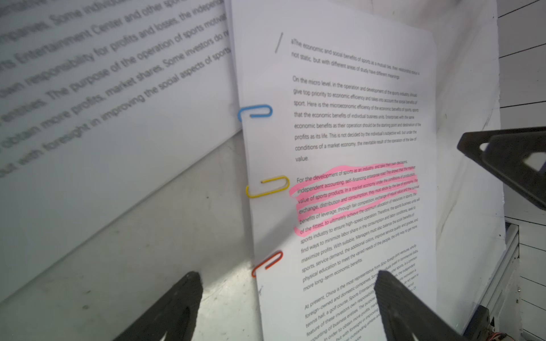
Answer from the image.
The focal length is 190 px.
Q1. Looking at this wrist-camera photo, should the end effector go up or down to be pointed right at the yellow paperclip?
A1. up

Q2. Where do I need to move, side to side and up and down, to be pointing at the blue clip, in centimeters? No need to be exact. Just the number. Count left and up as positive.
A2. (+1, +7)

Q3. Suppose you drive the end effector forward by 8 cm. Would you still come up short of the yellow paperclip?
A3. No

